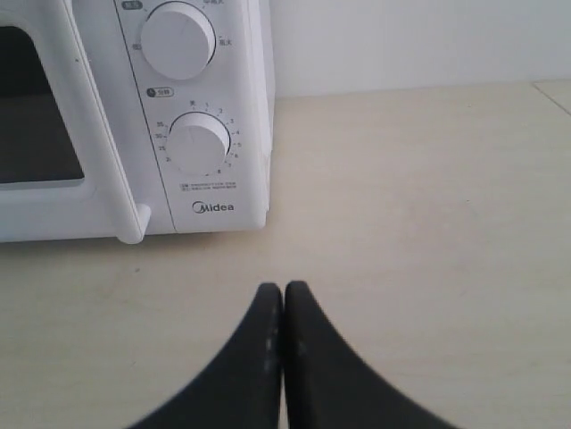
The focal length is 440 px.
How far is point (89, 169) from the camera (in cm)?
32.7
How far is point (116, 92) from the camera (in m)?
0.312
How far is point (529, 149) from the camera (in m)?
0.500
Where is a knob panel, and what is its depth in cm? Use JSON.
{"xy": [198, 143], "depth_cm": 32.1}
